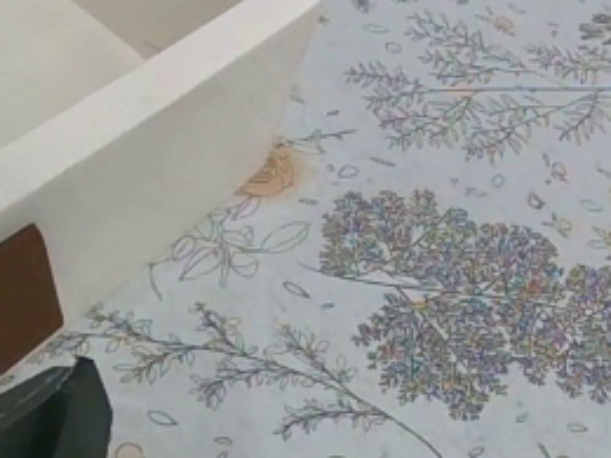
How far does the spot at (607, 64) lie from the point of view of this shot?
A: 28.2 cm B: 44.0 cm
B
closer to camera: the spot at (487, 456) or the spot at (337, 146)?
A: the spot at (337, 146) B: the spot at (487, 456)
B
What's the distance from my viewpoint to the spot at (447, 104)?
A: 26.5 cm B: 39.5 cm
B
